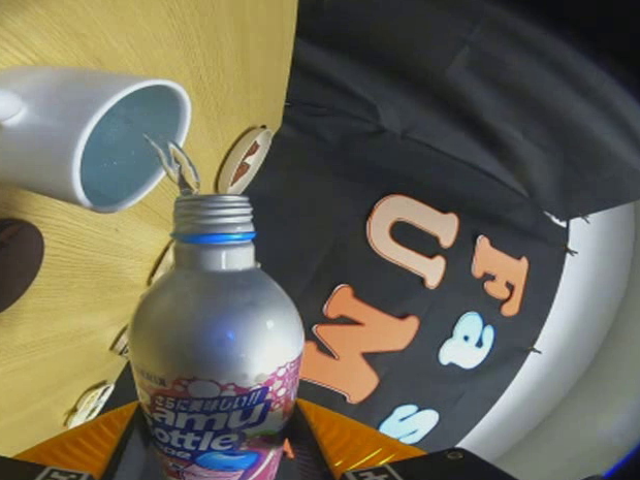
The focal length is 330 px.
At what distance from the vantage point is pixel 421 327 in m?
0.92

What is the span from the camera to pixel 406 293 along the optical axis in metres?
0.93

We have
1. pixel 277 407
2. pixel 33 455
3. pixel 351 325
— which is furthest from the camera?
pixel 351 325

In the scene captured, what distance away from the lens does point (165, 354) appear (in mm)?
91

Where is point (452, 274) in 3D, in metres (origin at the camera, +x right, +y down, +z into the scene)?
(0.422, 0.103, 0.971)

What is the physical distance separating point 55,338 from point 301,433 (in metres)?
0.33

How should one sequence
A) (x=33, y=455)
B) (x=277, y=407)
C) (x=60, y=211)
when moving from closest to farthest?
1. (x=33, y=455)
2. (x=277, y=407)
3. (x=60, y=211)

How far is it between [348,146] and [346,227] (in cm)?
28.6

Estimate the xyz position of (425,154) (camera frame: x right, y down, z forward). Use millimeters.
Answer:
(360, -315, 1003)

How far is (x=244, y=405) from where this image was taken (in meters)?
0.10

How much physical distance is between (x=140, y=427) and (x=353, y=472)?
0.299 ft

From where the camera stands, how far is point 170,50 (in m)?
0.25

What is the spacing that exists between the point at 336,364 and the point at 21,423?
29.98 inches

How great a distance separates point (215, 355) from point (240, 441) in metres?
0.05

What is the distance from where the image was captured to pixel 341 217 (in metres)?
0.90

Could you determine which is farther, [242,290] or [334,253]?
[334,253]

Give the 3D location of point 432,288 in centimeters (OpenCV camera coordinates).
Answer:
(34.3, 14.9, 94.4)

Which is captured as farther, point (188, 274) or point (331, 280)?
point (331, 280)

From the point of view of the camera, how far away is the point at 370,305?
2.925 ft

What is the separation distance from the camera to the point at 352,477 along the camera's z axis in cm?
7.2

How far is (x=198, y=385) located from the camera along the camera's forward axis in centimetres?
9.2

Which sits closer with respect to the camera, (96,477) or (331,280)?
(96,477)

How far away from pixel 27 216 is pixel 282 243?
2.277 feet
